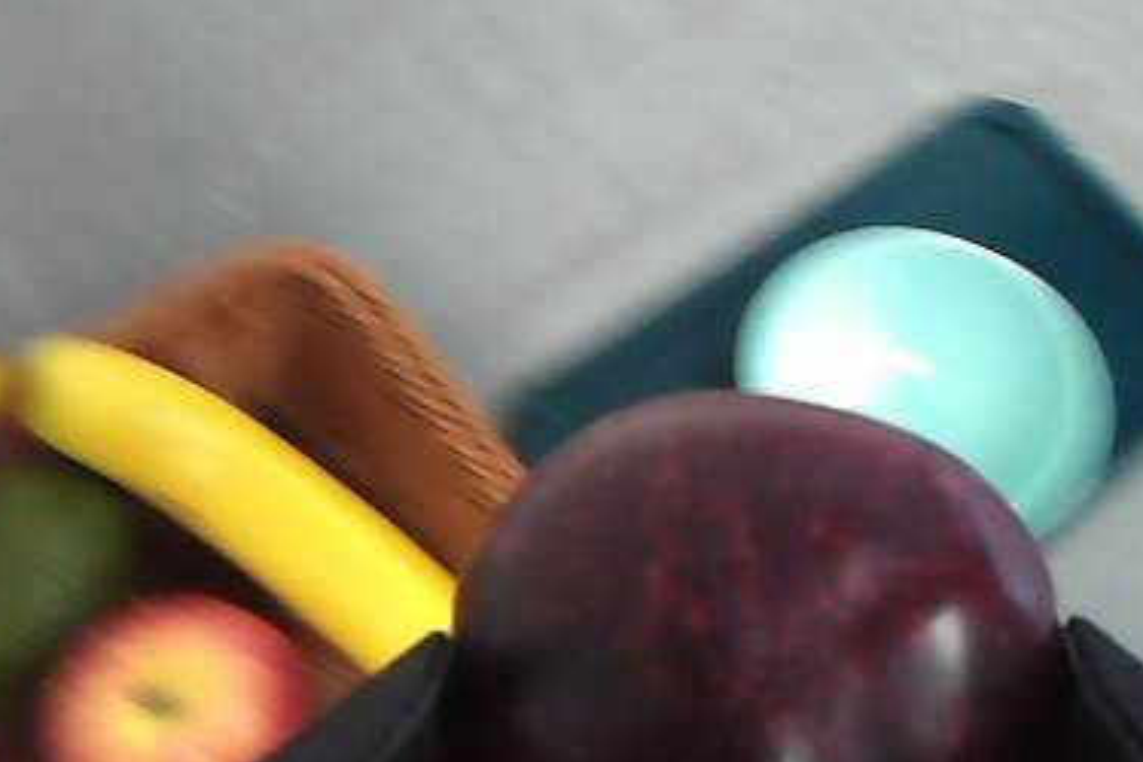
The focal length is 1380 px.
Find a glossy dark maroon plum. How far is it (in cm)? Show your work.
Location: (757, 684)
Edges: (449, 725), (1062, 725)
Apparent size = 1062 − 449 = 613 px
Real size ≈ 4.9 cm
Depth = focal length × real size ÷ apparent size = 1380 × 4.9 ÷ 613 = 11.0 cm
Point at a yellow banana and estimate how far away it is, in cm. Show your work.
Location: (135, 422)
Edges: (176, 521), (247, 414)
Apparent size = √((247 − 176)² + (521 − 414)²) = 128 px
Real size ≈ 4.1 cm
Depth = focal length × real size ÷ apparent size = 1380 × 4.1 ÷ 128 = 44.2 cm
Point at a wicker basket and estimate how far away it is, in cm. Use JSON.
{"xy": [284, 324], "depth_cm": 47.8}
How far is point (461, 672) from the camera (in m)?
0.115
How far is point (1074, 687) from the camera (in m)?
0.111
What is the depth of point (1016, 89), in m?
0.621
